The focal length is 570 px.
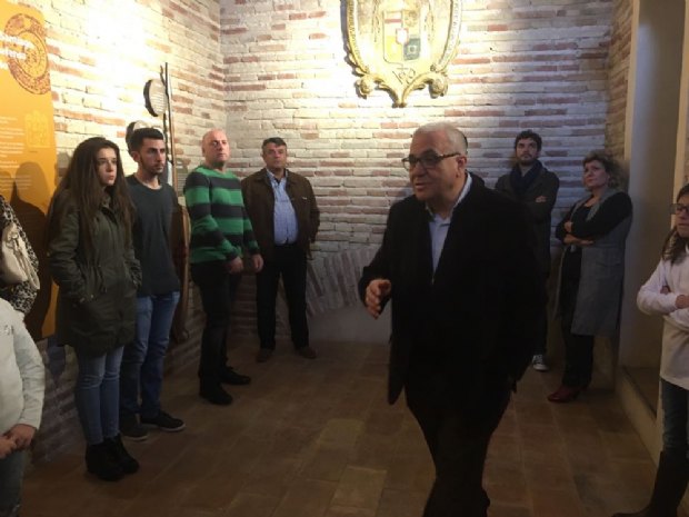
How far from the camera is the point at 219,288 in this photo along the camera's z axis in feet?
12.9

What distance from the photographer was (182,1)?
185 inches

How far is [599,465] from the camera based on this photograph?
10.4ft

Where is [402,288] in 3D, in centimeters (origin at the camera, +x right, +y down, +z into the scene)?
(22, 12, 219)

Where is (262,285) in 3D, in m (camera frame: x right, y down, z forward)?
(-0.71, 0.23, 4.91)

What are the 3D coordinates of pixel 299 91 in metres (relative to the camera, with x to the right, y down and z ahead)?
(-0.42, -1.57, 5.35)

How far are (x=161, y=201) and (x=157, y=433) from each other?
145 cm

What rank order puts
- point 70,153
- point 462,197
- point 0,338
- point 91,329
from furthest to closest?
point 70,153
point 91,329
point 462,197
point 0,338

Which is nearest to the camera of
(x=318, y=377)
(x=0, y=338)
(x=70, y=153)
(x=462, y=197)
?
(x=0, y=338)

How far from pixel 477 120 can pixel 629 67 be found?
1.31m

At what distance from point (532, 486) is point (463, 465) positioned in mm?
1085

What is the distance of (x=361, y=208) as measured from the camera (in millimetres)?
5391

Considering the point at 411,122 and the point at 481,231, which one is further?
the point at 411,122

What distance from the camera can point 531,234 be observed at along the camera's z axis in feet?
6.95

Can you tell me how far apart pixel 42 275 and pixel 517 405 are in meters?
3.15

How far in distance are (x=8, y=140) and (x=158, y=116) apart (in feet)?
5.10

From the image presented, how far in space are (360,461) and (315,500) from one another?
1.50 ft

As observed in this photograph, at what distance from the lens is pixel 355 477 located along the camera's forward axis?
3029 millimetres

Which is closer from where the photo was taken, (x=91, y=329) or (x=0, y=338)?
(x=0, y=338)

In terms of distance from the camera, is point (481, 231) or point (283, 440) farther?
point (283, 440)

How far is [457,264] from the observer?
6.75 ft

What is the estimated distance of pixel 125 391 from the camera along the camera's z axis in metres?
3.42

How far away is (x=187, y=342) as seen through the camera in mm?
4879
